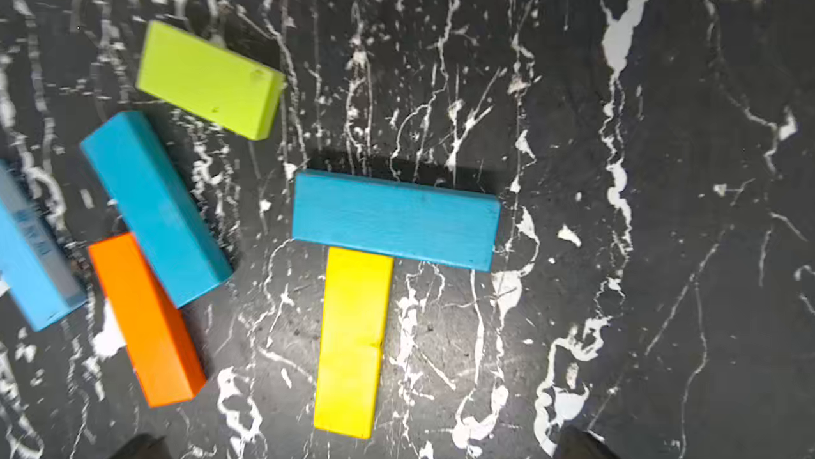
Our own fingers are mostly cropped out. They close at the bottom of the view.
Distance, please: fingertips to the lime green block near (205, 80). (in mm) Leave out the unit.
159

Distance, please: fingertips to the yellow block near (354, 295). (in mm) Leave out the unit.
106

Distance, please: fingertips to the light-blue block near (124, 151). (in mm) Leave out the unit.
178

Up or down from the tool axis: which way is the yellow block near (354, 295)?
down

